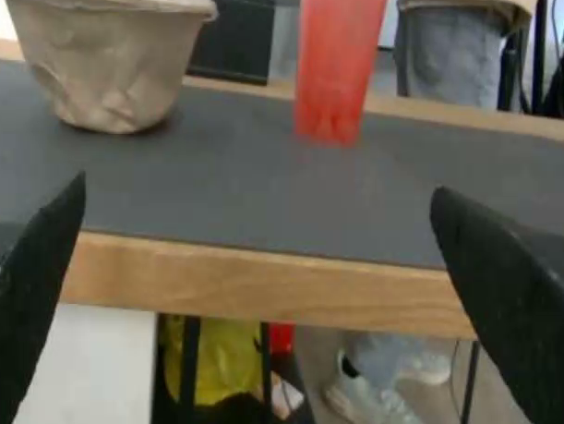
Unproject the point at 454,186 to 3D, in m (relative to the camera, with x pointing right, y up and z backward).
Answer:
(0.117, 0.014, -0.326)

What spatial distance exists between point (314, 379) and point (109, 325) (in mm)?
753

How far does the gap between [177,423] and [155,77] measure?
3.072 ft

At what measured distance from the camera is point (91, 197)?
0.203 metres

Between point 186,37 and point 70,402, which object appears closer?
point 186,37

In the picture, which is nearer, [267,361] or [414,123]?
[414,123]

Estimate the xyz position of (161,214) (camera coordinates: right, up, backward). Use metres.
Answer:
(-0.056, -0.001, -0.199)

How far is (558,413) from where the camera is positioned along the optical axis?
9.0 cm

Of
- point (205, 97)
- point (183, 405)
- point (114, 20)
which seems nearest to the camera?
point (114, 20)

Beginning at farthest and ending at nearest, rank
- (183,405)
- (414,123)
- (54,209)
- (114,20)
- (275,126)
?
1. (183,405)
2. (414,123)
3. (275,126)
4. (114,20)
5. (54,209)

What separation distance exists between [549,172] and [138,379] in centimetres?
81.0

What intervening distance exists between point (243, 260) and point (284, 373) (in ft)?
3.924

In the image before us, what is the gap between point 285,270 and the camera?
18.9cm

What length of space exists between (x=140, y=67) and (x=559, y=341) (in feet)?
0.775

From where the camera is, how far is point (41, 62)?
248mm

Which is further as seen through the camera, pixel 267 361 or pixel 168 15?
pixel 267 361

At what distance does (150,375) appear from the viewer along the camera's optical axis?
37.32 inches

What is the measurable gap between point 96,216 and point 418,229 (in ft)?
0.523

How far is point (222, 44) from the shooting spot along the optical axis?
0.640m

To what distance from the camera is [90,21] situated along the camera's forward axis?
229 millimetres

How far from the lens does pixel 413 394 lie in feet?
4.849

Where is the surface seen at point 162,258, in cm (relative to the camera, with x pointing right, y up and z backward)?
(-4.9, -1.4, -17.9)

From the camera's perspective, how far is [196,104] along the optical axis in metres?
0.434
